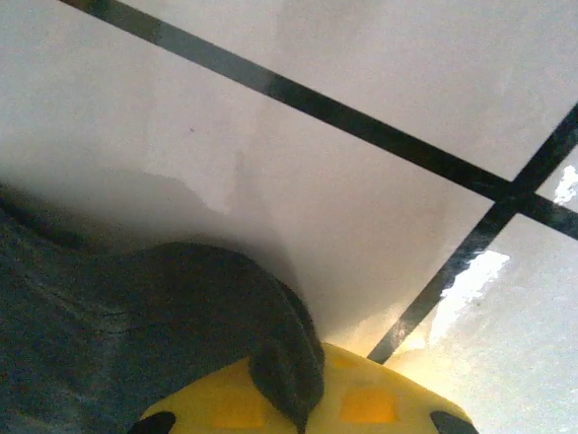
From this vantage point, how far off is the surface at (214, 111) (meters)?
Maybe 0.067 m.
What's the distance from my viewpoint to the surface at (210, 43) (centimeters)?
Estimated at 6.1 cm.
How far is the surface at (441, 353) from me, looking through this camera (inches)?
3.3 in or so.
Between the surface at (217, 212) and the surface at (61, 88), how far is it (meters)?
Estimated: 0.036 m.
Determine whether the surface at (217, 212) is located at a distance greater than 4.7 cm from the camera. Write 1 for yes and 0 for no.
1
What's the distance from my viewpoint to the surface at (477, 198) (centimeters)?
Depth: 6.4 cm.
